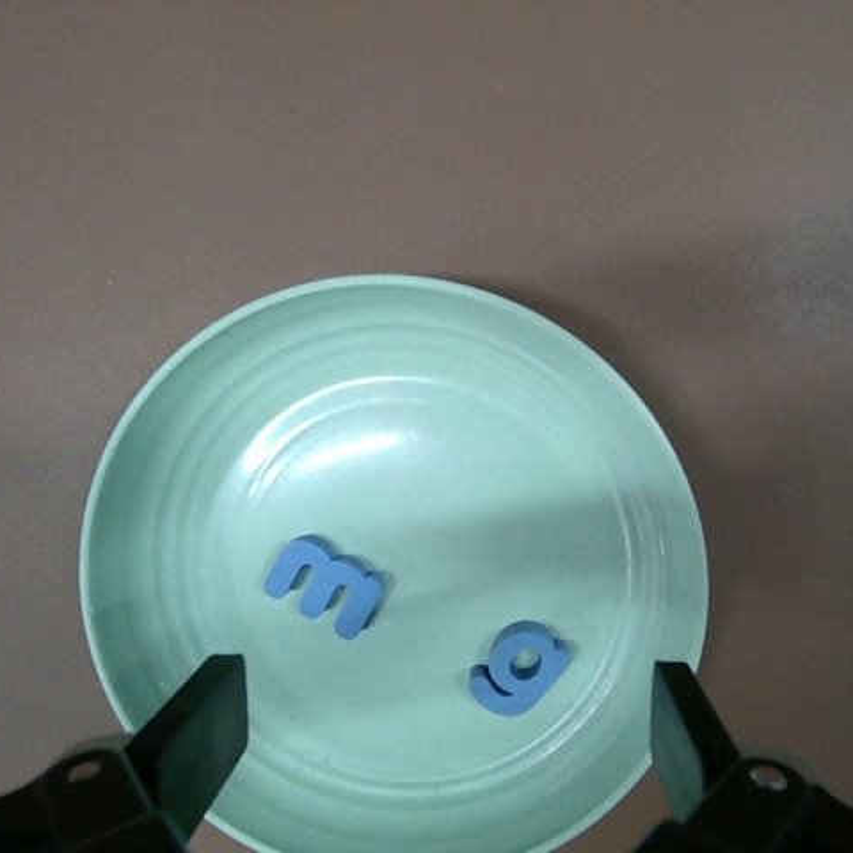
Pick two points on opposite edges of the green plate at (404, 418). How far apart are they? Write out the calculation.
Actual size ≈ 19.7 cm
Edge pixels: (80, 564), (704, 564)
Apparent size = 704 - 80 = 624 px
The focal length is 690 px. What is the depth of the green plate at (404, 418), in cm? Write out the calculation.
Depth = focal length · actual size / apparent size = 690 · 19.7 / 624 = 21.8 cm
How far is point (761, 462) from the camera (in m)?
0.23
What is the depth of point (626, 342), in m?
0.23
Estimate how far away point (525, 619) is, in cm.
23.8
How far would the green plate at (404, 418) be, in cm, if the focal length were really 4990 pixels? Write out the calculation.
Depth = focal length · actual size / apparent size = 4990 · 19.7 / 624 = 157.5 cm
